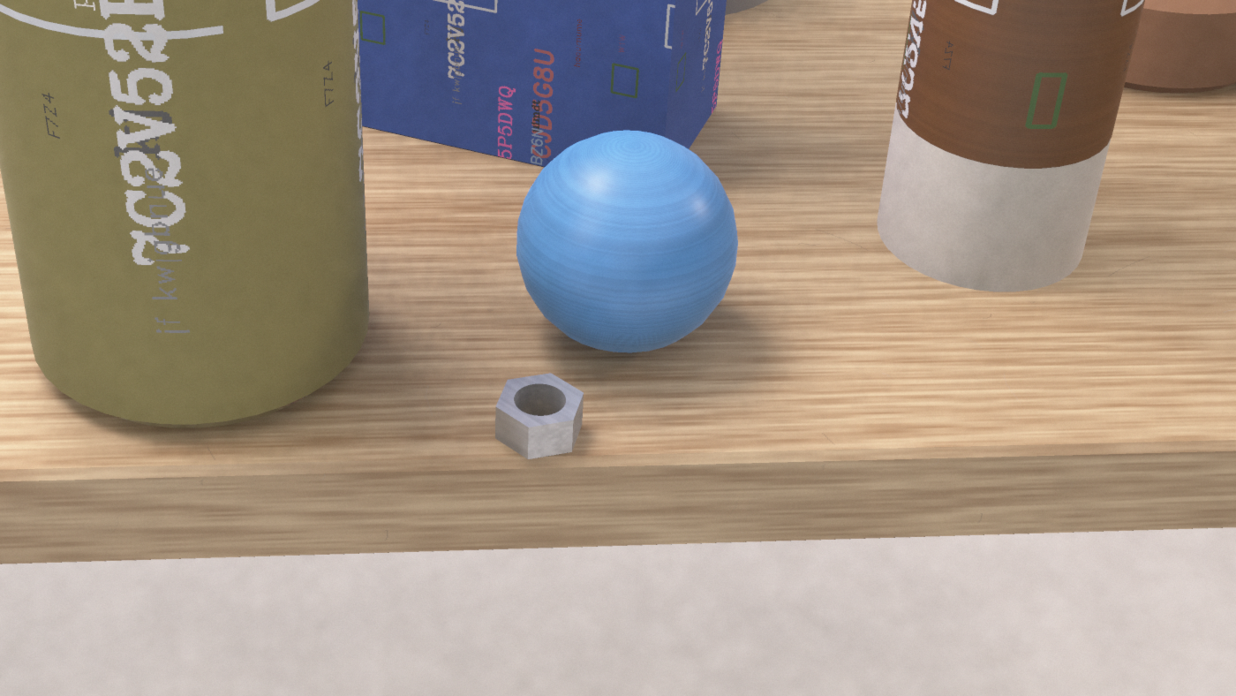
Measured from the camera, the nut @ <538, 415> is 44.5 cm away.
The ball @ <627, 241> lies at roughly 43.1 cm from the camera.
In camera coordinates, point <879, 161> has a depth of 55.6 cm.
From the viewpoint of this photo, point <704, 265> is 44.0 cm away.
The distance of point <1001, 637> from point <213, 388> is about 131.9 cm.
